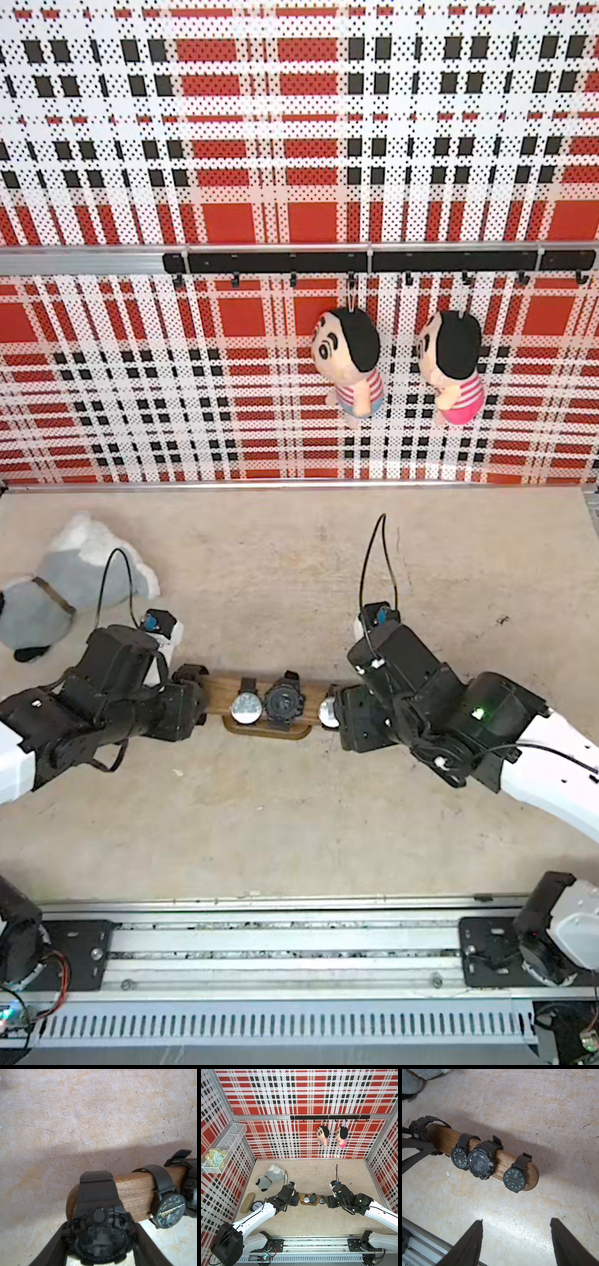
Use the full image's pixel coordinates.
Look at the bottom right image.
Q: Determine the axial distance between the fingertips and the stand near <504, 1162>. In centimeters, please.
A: about 11.7 cm
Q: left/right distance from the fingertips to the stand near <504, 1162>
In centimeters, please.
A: 2.0 cm left
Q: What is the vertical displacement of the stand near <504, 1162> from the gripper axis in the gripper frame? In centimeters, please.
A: 0.5 cm up
